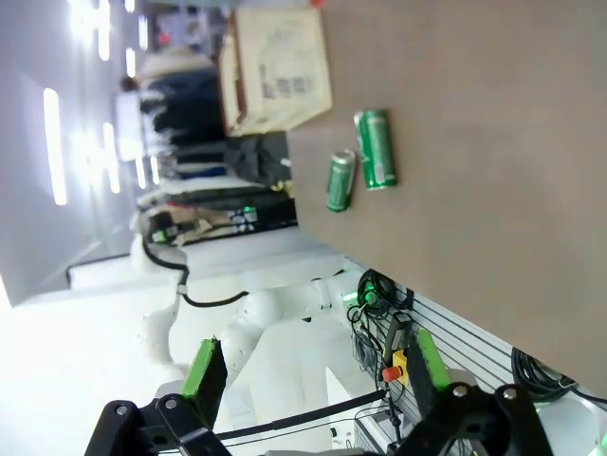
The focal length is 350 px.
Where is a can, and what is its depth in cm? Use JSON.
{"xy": [372, 123], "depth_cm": 52.3}
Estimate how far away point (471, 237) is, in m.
0.407
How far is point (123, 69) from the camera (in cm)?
246.8
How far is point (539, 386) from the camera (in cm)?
41.2
